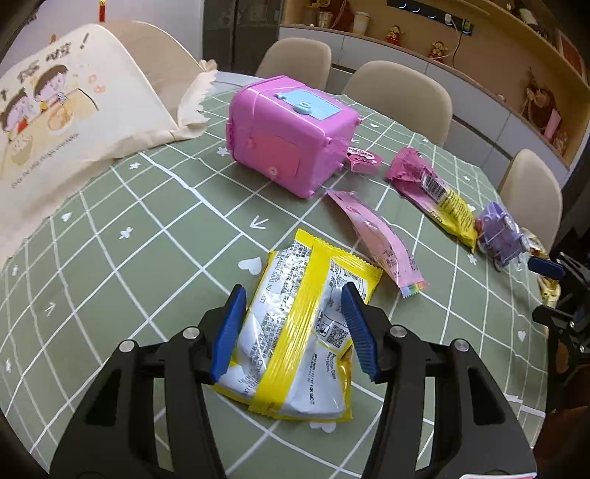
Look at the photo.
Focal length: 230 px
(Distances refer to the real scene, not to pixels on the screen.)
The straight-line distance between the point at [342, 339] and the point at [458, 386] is 6.9 centimetres.
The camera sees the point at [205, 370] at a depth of 6.1 centimetres.
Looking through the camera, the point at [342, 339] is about 10.8 centimetres away.
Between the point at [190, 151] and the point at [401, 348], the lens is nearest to the point at [401, 348].
